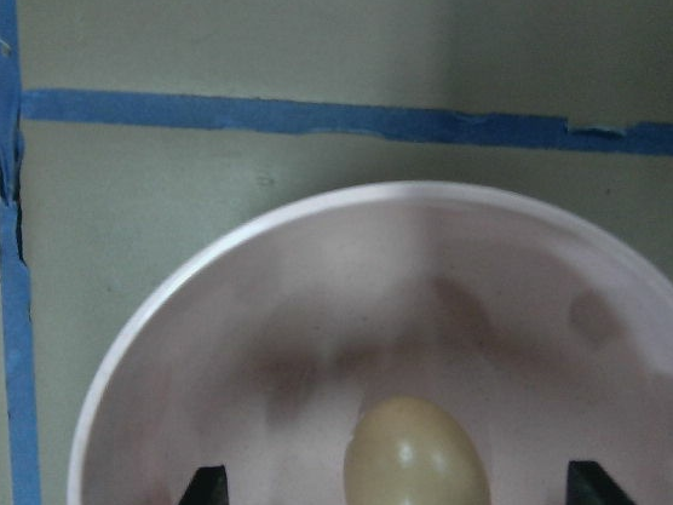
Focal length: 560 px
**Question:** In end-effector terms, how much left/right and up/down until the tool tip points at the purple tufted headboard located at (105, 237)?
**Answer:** not in this picture

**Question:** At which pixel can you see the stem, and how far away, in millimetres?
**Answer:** not found

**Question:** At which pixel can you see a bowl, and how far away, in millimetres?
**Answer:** (262, 300), 163mm

